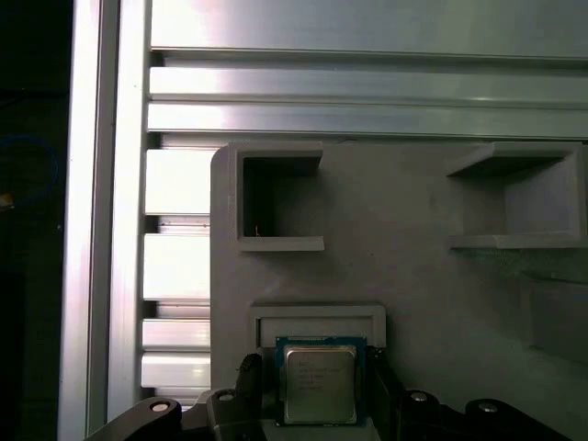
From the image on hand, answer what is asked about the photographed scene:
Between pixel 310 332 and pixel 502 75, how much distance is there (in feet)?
0.51

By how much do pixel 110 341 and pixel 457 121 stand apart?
196mm

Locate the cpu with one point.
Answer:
(317,382)

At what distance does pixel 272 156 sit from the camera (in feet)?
0.43

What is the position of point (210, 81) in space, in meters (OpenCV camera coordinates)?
(-0.040, -0.069, 0.175)

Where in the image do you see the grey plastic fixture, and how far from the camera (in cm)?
(413, 239), 16.5 cm

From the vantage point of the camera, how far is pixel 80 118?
0.17m

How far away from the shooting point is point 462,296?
0.16m

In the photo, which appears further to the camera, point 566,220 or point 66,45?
point 66,45

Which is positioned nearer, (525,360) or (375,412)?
(375,412)

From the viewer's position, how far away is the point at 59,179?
1.02 m

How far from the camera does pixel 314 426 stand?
150 millimetres

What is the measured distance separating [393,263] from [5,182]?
121.4 centimetres

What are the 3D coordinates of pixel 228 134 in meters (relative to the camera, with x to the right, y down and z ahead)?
(-0.032, -0.043, 0.174)

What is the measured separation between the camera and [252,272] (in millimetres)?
163

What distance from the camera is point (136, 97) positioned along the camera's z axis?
0.567ft

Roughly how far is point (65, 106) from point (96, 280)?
1.08 meters

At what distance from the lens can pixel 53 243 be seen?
39.62 inches

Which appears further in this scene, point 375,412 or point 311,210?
point 311,210
